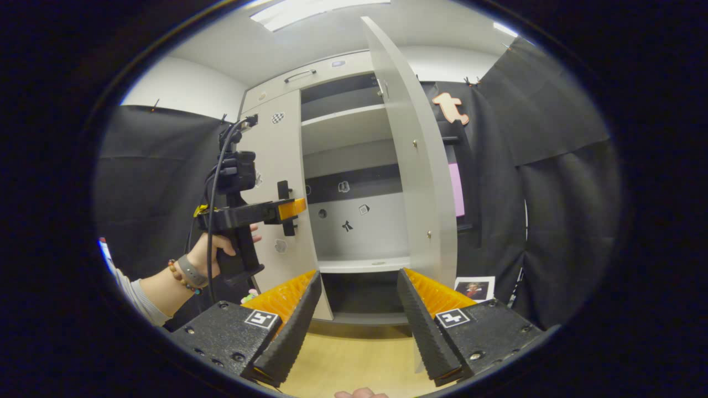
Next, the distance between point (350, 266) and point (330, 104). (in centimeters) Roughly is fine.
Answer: 60 centimeters.
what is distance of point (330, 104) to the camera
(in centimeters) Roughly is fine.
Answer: 53 centimeters.
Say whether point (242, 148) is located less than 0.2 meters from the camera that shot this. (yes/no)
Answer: No.
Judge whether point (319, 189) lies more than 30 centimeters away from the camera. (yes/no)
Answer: Yes.
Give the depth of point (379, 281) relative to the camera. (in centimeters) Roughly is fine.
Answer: 62 centimeters.
